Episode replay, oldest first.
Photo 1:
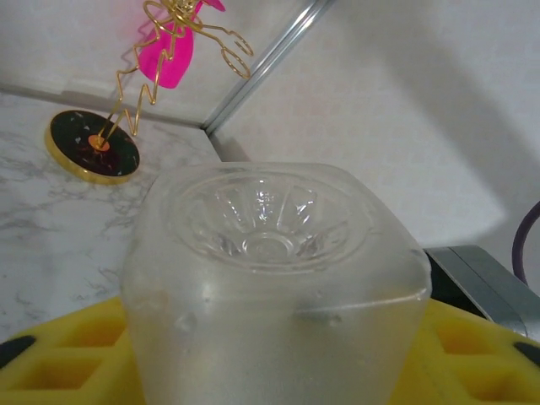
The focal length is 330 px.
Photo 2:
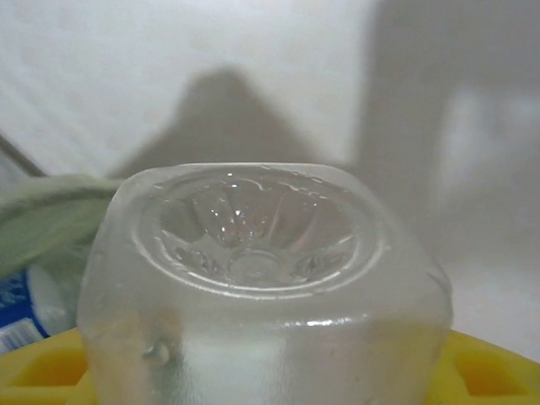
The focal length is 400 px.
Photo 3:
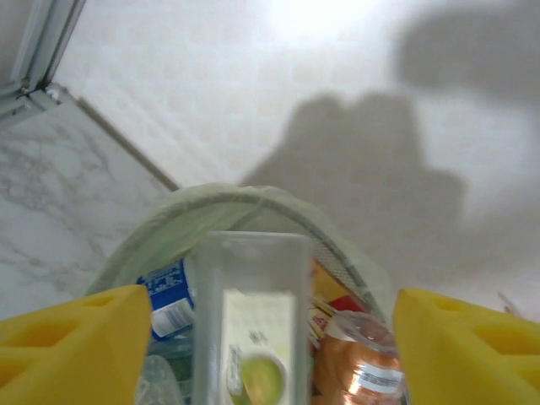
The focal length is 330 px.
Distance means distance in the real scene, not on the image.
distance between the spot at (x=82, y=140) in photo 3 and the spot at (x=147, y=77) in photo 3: 13.9 cm
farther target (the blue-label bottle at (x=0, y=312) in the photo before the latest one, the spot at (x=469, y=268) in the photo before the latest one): The spot at (x=469, y=268) in the photo before the latest one
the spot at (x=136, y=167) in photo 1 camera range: 60.5 cm
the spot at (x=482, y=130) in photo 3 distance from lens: 38.7 cm
